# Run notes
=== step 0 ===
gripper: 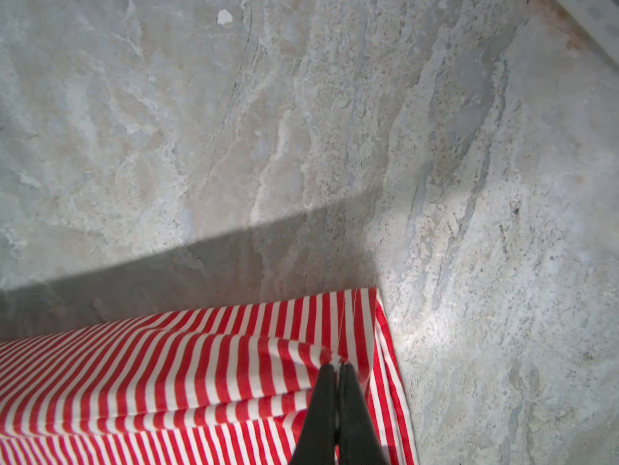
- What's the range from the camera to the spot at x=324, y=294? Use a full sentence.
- Along the camera's viewing axis, the spot at x=324, y=294 is 16 centimetres out.
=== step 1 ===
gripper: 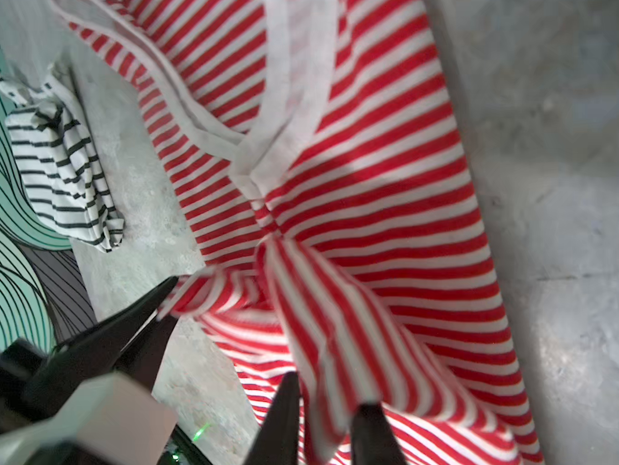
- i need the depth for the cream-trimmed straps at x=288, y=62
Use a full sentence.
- Measured from the camera, the cream-trimmed straps at x=288, y=62 are 12 centimetres away.
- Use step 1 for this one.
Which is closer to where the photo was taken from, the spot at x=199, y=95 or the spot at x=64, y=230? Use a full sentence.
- Comparing the spot at x=199, y=95 with the spot at x=64, y=230, the nearer to the camera is the spot at x=199, y=95.
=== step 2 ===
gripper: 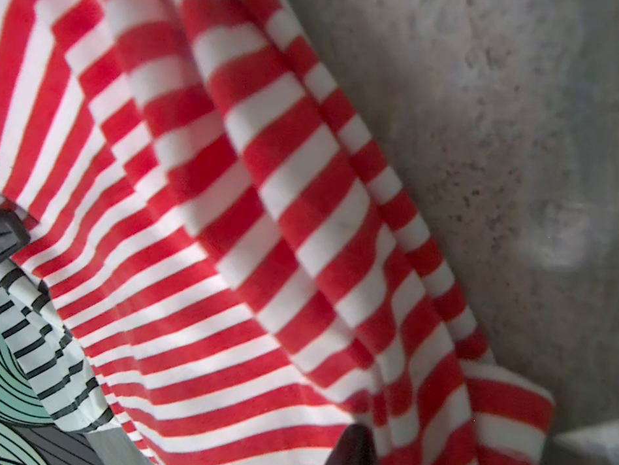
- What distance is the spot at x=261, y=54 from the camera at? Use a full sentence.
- In camera coordinates, the spot at x=261, y=54 has a depth of 8 centimetres.
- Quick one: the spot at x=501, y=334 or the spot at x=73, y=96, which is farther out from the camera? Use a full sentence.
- Of the spot at x=73, y=96 and the spot at x=501, y=334, the one with the larger depth is the spot at x=73, y=96.
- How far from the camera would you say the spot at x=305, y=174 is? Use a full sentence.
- The camera is separated from the spot at x=305, y=174 by 8 centimetres.
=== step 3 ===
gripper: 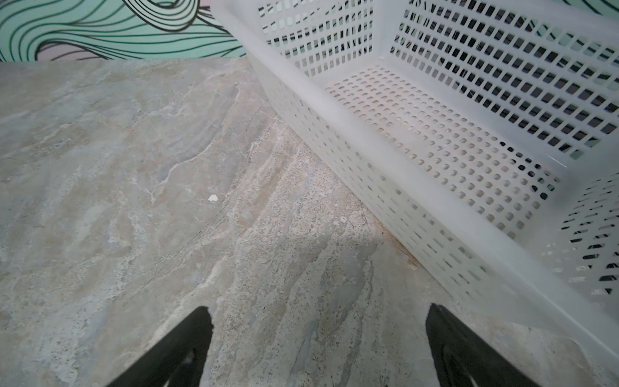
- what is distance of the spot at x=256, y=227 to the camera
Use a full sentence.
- Relative to the camera, the spot at x=256, y=227 sits at a depth of 20 centimetres.
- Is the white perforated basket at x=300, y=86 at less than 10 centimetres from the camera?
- nope
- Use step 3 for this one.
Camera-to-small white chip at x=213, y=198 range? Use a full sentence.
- The camera's distance to the small white chip at x=213, y=198 comes out to 21 centimetres.
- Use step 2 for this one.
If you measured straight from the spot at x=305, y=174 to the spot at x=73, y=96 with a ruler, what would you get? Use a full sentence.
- A string stretched from the spot at x=305, y=174 to the spot at x=73, y=96 would measure 8 centimetres.
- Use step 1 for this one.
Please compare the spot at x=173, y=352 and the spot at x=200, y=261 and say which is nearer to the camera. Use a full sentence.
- Out of the spot at x=173, y=352 and the spot at x=200, y=261, closest to the camera is the spot at x=200, y=261.
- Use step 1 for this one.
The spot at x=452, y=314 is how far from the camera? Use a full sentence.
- The spot at x=452, y=314 lies at roughly 12 centimetres from the camera.
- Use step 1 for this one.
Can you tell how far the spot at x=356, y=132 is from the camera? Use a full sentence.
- The camera is separated from the spot at x=356, y=132 by 11 centimetres.
